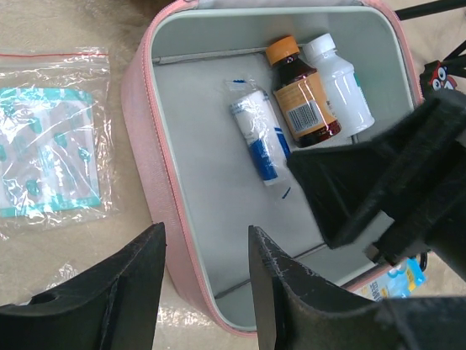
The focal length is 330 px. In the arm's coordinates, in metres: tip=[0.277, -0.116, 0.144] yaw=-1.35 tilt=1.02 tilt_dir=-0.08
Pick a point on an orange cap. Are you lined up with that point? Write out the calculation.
Orange cap: at (284, 48)
Spot straight below the gripper: (140, 223)
Error right in the image ≈ 0.117 m
Error up in the image ≈ 0.158 m
Image right, in the arm's axes = (cos(yaw), sin(yaw)) = (cos(-1.35), sin(-1.35)) = (0.219, -0.976)
Image up, in the arm's axes = (-sin(yaw), cos(yaw)) = (0.976, 0.219)
Move = error right · image right + error up · image up = 0.117 · (0.219, -0.976) + 0.158 · (0.976, 0.219) = (0.180, -0.080) m
New position = tip + move = (0.277, -0.116) + (0.180, -0.080) = (0.457, -0.196) m
Length of the move = √(0.180² + (-0.080)²) = 0.197 m
Lined up (within 0.02 m)? 0.197 ≥ 0.02, so no
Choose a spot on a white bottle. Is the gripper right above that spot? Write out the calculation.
White bottle: at (350, 109)
Spot straight below the gripper: (140, 223)
Error right in the image ≈ 0.186 m
Error up in the image ≈ 0.109 m
Image right, in the arm's axes = (cos(yaw), sin(yaw)) = (cos(-1.35), sin(-1.35)) = (0.219, -0.976)
Image up, in the arm's axes = (-sin(yaw), cos(yaw)) = (0.976, 0.219)
Move = error right · image right + error up · image up = 0.186 · (0.219, -0.976) + 0.109 · (0.976, 0.219) = (0.147, -0.158) m
New position = tip + move = (0.277, -0.116) + (0.147, -0.158) = (0.424, -0.274) m
Length of the move = √(0.147² + (-0.158)²) = 0.216 m
Lined up (within 0.02 m)? 0.216 ≥ 0.02, so no
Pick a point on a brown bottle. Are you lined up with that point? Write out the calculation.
Brown bottle: at (299, 92)
Spot straight below the gripper: (140, 223)
Error right in the image ≈ 0.130 m
Error up in the image ≈ 0.117 m
Image right, in the arm's axes = (cos(yaw), sin(yaw)) = (cos(-1.35), sin(-1.35)) = (0.219, -0.976)
Image up, in the arm's axes = (-sin(yaw), cos(yaw)) = (0.976, 0.219)
Move = error right · image right + error up · image up = 0.130 · (0.219, -0.976) + 0.117 · (0.976, 0.219) = (0.143, -0.101) m
New position = tip + move = (0.277, -0.116) + (0.143, -0.101) = (0.420, -0.217) m
Length of the move = √(0.143² + (-0.101)²) = 0.175 m
Lined up (within 0.02 m)? 0.175 ≥ 0.02, so no
